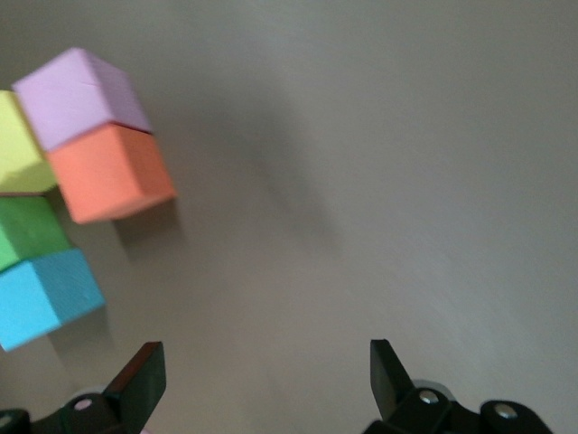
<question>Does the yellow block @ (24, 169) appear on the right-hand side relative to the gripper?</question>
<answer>no</answer>
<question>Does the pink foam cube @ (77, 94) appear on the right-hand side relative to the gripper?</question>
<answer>no</answer>
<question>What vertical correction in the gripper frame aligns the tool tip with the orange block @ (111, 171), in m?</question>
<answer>It's 0.083 metres up in the gripper's frame.</answer>
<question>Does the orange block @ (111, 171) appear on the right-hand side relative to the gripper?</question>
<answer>no</answer>
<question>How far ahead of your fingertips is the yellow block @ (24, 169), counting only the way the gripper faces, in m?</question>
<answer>0.129 metres or so.</answer>
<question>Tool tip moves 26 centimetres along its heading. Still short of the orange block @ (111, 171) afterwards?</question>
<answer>no</answer>
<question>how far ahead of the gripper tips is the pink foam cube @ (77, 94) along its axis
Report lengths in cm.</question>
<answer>12.0 centimetres ahead.</answer>
